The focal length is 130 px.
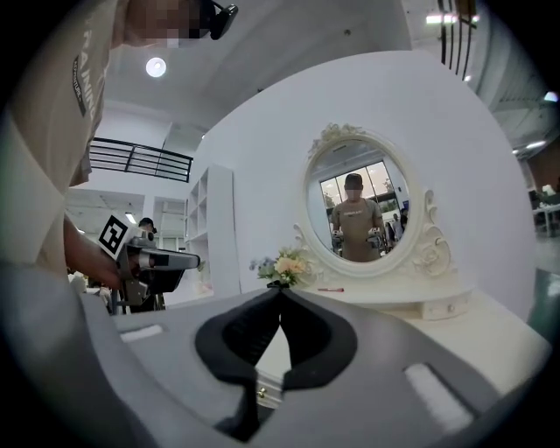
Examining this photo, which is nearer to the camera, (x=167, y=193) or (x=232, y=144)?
(x=232, y=144)

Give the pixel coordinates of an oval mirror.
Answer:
(359,202)

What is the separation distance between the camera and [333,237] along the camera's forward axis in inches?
24.10

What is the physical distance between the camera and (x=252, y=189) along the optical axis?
3.544ft

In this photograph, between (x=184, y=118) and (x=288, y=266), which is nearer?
(x=288, y=266)

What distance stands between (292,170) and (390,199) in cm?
55.9

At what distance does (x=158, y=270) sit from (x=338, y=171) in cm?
77.3

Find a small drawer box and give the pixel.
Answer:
(446, 306)

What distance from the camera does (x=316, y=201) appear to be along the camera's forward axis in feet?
2.248

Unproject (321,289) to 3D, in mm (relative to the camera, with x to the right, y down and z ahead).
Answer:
(205, 310, 562)

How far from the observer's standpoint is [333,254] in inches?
23.04

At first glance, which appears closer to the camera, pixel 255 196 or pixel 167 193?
pixel 255 196

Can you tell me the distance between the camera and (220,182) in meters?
1.251

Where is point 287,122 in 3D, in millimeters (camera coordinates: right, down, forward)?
(73, -753, 853)

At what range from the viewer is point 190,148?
11.406ft

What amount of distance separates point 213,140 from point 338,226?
2576 millimetres

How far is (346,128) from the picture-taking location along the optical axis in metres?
0.533

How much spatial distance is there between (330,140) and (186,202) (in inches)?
80.79

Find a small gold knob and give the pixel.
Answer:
[261,391]

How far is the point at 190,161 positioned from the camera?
3197 mm
